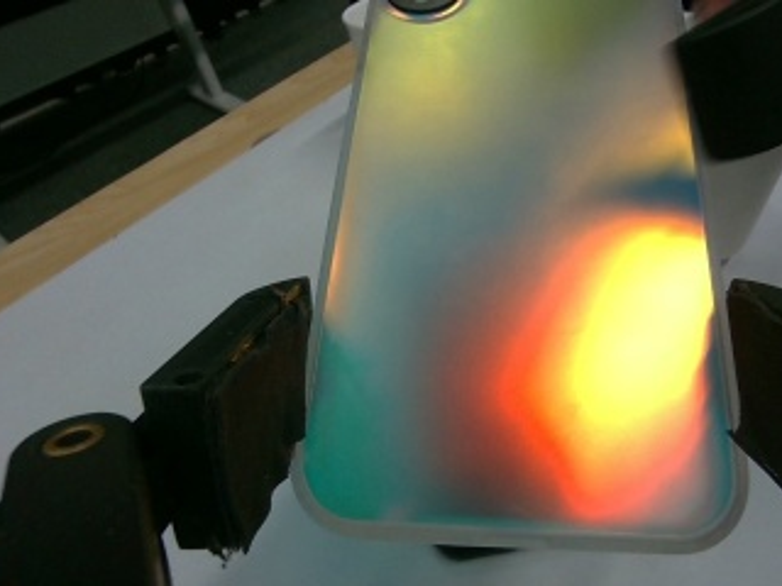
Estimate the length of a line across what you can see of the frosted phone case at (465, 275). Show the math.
Physical span ≈ 6.7 cm
Edges: (323, 275), (712, 275)
Apparent span = 712 − 323 = 389 px
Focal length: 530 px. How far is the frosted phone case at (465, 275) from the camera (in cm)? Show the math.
Depth = focal length × physical span ÷ apparent span = 530 × 6.7 ÷ 389 = 9.1 cm
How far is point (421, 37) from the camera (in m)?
0.111
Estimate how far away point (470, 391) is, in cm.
8.4
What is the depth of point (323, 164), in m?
0.395
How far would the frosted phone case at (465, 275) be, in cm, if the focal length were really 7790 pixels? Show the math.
Depth = focal length × physical span ÷ apparent span = 7790 × 6.7 ÷ 389 = 134.2 cm
